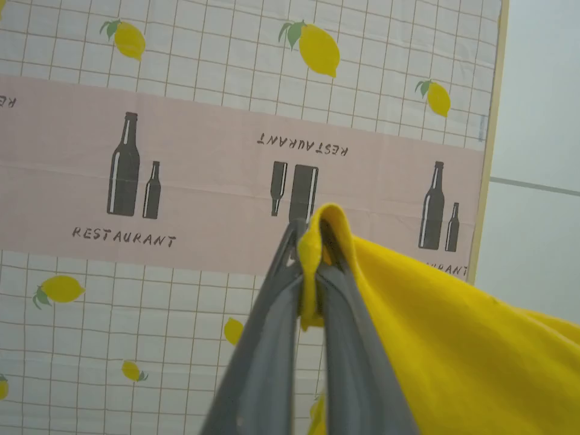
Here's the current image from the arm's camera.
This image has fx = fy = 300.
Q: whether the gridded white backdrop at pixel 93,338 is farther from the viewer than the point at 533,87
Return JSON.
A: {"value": false}
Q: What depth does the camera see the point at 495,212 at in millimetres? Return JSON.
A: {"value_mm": 776}
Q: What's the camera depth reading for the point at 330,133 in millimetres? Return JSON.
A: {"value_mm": 555}
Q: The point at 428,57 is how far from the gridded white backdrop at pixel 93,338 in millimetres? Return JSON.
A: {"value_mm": 833}
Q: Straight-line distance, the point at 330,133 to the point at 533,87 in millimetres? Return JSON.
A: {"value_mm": 614}
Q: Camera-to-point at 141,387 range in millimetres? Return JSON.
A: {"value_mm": 553}
